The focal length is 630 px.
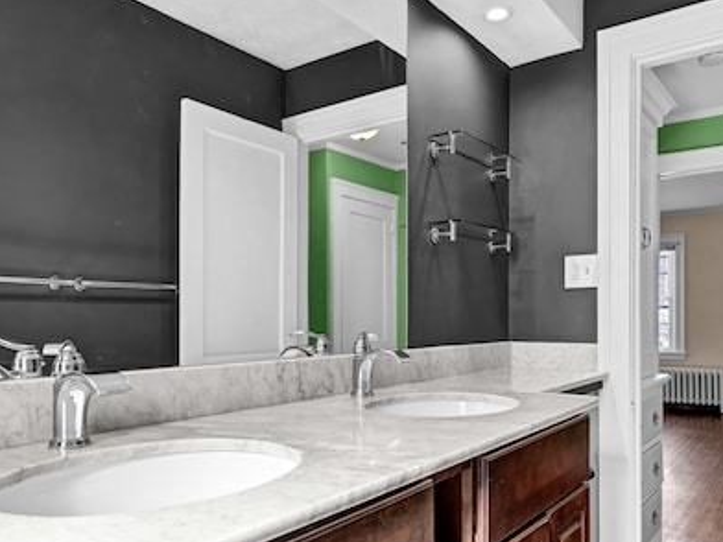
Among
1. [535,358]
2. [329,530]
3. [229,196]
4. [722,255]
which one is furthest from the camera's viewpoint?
[722,255]

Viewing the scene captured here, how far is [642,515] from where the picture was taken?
244 cm

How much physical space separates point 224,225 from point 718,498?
3.49m

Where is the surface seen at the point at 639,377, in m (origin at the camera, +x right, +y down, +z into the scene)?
(0.97, 0.37, 2.22)

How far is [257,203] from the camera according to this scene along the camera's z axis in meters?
1.46

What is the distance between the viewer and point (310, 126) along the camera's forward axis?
157cm

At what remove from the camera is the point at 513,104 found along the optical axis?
259cm

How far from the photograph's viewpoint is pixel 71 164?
1.09m

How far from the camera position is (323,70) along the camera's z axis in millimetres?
1613

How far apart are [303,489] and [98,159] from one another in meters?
0.72

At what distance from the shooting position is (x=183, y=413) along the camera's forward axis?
123 cm

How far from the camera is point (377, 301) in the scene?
6.00ft

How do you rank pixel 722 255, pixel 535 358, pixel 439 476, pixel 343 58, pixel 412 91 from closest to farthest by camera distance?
pixel 439 476, pixel 343 58, pixel 412 91, pixel 535 358, pixel 722 255

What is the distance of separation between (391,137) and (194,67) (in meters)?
0.74

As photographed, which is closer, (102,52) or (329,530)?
(329,530)

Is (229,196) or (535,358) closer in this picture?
(229,196)

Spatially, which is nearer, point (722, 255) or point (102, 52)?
point (102, 52)

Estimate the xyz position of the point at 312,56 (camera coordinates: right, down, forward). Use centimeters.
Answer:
(-12, -52, 159)

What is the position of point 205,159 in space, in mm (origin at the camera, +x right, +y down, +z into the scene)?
(-325, -230, 1334)

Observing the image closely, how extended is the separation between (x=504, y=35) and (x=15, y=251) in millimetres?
1886

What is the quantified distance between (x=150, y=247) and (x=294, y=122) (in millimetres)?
512

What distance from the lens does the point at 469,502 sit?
106 cm

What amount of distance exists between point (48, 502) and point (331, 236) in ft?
3.13
